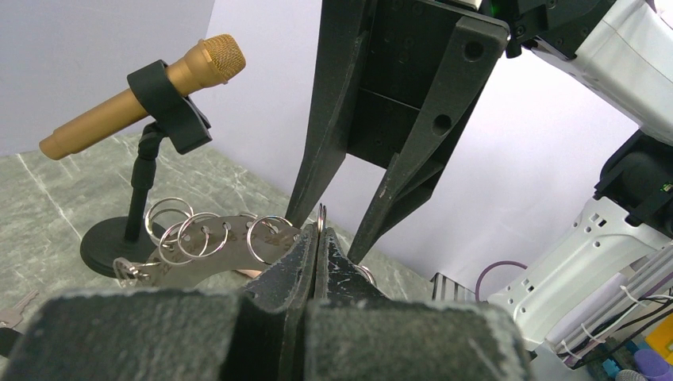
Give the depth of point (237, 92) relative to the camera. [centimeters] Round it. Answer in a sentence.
Point (237, 92) is at a depth of 78 cm.
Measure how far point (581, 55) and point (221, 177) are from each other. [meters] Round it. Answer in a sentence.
Between point (581, 55) and point (221, 177), the distance is 0.64 m.
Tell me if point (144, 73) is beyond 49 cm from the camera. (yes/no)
No
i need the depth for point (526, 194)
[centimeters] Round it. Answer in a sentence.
From where the picture was taken, point (526, 194) is about 65 cm away.
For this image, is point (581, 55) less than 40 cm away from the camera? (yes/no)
Yes
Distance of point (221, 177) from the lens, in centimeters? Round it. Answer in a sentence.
From the viewpoint of this photo, point (221, 177) is 72 cm away.
